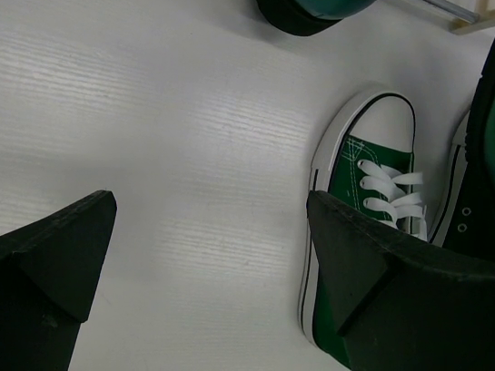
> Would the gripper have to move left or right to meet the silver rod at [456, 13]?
Right, that's it.
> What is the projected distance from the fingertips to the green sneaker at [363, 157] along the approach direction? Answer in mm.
117 mm forward.
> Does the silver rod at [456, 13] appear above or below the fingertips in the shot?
The silver rod at [456, 13] appears above the fingertips in the shot.
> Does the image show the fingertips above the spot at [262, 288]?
Yep.
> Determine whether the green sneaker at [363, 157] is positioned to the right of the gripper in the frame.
yep
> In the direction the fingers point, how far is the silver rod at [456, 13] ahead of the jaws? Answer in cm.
Around 25.3 cm forward.
